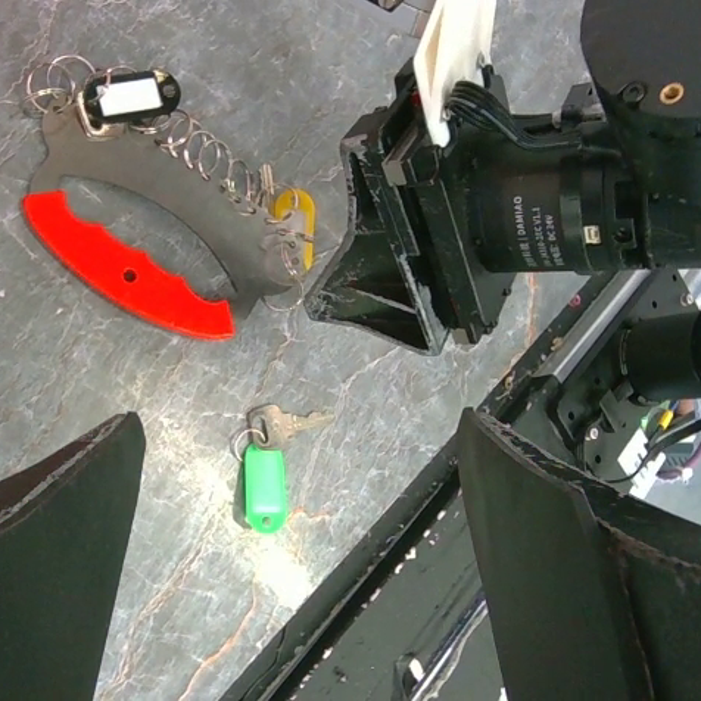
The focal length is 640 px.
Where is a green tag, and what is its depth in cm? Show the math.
Position in the image: (264, 461)
Endpoints: (264, 449), (267, 531)
Apparent size = sqrt((267 - 264)^2 + (531 - 449)^2) = 82 px
True size: about 4.2 cm
Depth = focal length * true size / apparent size = 640 * 4.2 / 82 = 32.8 cm
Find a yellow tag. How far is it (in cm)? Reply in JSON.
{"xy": [295, 199], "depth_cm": 35.5}
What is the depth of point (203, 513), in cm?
32.1
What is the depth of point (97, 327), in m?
0.307
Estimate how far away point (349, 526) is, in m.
0.361
